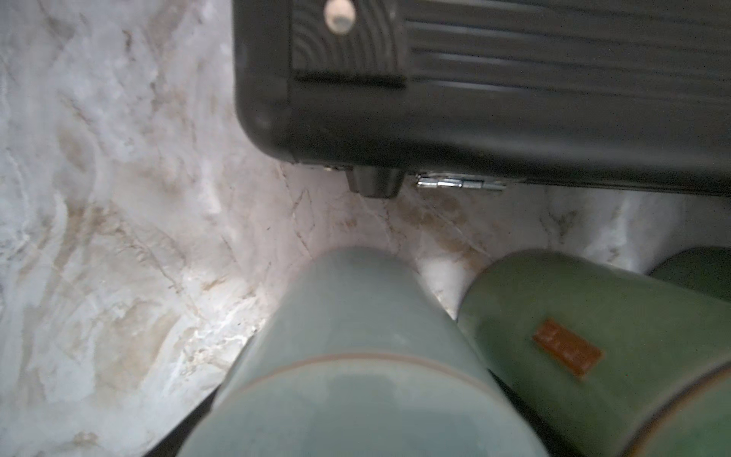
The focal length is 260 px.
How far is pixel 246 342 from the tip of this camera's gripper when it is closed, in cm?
7.2

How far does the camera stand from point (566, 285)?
94mm

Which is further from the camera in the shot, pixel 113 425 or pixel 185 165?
pixel 113 425

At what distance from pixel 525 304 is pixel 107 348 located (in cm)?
19.9

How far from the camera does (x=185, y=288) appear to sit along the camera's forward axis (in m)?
0.13

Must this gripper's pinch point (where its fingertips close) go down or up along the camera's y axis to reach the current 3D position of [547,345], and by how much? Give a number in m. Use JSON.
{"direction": "up", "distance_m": 0.018}

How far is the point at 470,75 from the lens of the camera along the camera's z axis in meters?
0.06

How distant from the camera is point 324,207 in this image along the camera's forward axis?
123 millimetres

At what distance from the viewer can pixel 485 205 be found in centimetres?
12.7

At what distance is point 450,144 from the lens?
0.06 meters

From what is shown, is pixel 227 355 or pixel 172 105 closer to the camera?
pixel 172 105

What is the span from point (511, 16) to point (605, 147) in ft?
0.12

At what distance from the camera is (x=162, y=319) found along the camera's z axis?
0.427 feet

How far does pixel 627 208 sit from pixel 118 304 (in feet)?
0.86

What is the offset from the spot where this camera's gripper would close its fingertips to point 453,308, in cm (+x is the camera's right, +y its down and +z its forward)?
(4.9, -1.5, 4.2)

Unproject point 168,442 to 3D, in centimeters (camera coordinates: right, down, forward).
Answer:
(-4.7, 4.7, 6.2)

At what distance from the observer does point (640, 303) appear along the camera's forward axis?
7.2cm

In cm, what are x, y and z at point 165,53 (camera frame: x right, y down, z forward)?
(-8.3, -7.3, 10.8)

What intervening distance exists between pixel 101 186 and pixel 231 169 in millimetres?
59

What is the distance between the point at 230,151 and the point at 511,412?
5.27 inches

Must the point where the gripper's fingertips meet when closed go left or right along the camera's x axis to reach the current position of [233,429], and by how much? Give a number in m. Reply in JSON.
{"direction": "left", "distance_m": 0.026}

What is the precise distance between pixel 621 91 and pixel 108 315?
212 millimetres

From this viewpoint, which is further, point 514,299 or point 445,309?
point 445,309

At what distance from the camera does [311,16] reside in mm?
53

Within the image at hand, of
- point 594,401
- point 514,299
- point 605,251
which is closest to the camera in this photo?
point 594,401

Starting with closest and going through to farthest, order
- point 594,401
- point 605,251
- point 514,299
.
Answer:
point 594,401 → point 514,299 → point 605,251

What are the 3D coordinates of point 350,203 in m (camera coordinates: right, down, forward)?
(-0.005, -0.015, 0.124)
